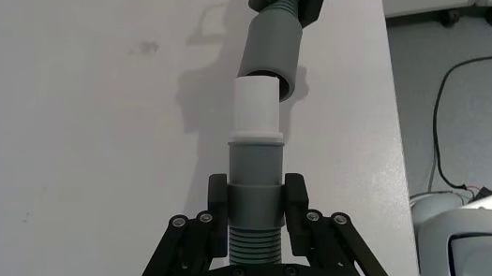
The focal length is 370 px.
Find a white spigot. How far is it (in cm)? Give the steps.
Position in the image: (257, 108)
Edges: (256, 76), (256, 141)
Apparent size = 141 − 76 = 65 px
Real size ≈ 3.1 cm
Distance from the camera = focal length × real size / apparent size = 370 × 3.1 / 65 = 17.6 cm
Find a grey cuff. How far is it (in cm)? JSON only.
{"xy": [255, 163], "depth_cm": 16.9}
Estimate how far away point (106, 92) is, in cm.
31.9
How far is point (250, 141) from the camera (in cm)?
16.9
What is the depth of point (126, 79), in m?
0.326
